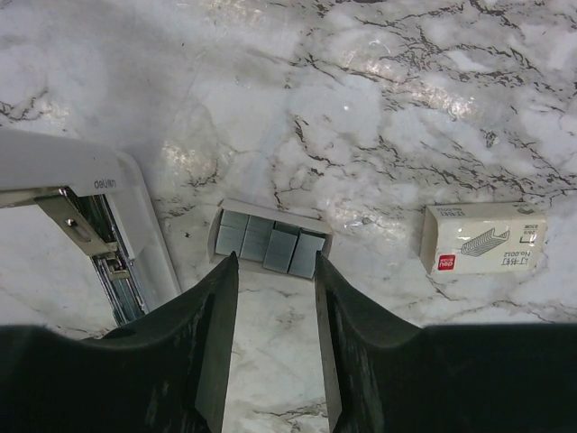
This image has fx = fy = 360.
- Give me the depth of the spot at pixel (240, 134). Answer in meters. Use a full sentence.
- Looking through the camera, the spot at pixel (240, 134) is about 0.161m away.
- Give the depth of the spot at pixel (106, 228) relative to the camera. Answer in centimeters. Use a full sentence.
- The depth of the spot at pixel (106, 228) is 14.5cm.
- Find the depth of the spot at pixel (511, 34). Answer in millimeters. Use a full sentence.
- From the lens, the spot at pixel (511, 34) is about 149mm away.
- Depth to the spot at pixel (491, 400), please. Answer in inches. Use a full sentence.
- The spot at pixel (491, 400) is at a depth of 1.2in.
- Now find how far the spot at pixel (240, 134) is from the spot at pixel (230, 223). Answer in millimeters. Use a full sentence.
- The spot at pixel (230, 223) and the spot at pixel (240, 134) sit about 42mm from each other.
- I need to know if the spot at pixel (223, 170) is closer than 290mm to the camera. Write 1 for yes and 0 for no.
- 1
